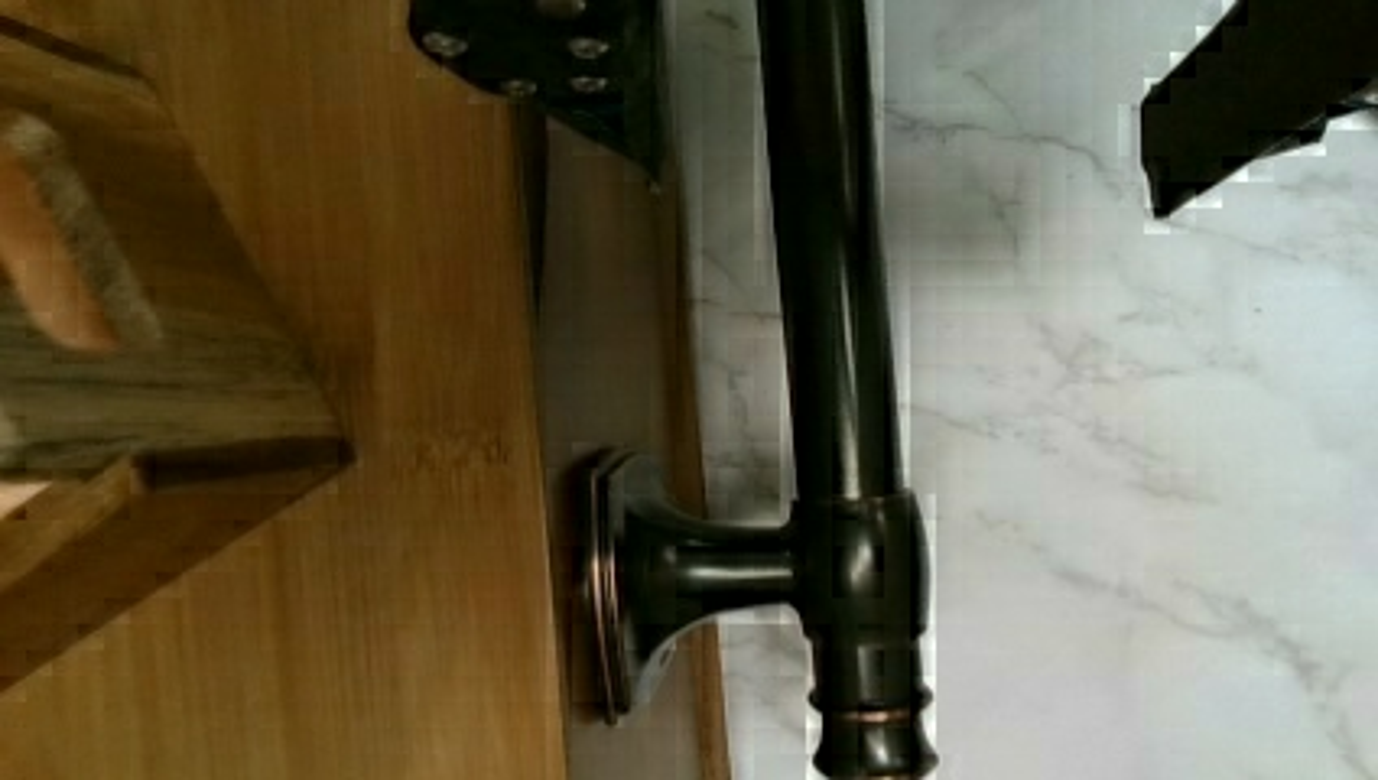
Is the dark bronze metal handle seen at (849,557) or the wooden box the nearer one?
the wooden box
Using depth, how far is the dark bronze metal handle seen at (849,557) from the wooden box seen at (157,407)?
120 mm
